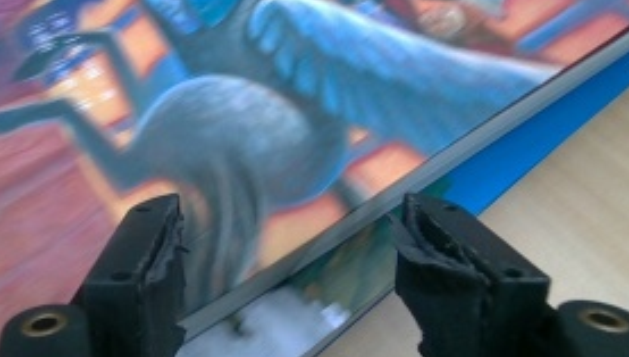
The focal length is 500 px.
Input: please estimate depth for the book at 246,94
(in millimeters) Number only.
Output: 133
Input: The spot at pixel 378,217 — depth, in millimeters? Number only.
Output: 137
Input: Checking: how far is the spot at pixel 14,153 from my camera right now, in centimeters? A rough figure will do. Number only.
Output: 11
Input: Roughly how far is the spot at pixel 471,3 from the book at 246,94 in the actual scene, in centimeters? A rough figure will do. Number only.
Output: 8
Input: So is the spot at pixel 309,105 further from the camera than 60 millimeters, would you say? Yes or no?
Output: yes
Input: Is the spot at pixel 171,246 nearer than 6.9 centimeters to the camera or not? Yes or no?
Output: no
